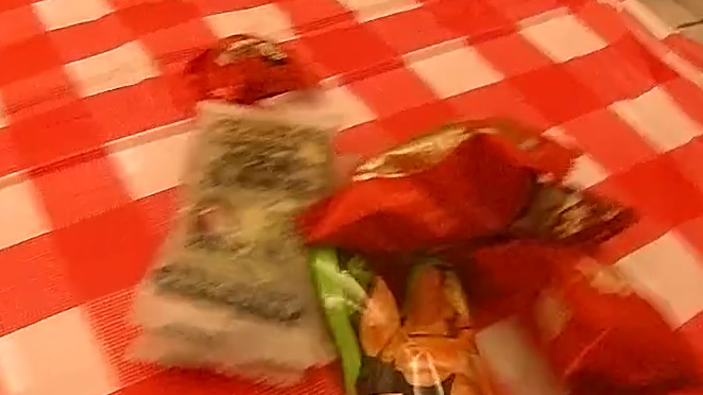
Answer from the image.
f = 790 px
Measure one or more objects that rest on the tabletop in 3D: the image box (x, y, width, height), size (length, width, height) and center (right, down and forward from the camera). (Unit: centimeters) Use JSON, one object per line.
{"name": "red candy wrapper", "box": [532, 258, 171, 136], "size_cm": [4.2, 2.4, 2.8], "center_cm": [6.1, 4.0, 18.2]}
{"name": "clear tea bag packet", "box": [131, 102, 204, 280], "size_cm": [7.7, 4.6, 2.1], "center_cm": [-2.6, 1.2, 20.6]}
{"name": "red candy wrapper", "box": [302, 121, 275, 134], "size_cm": [6.5, 2.4, 4.6], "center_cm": [2.1, 0.7, 19.8]}

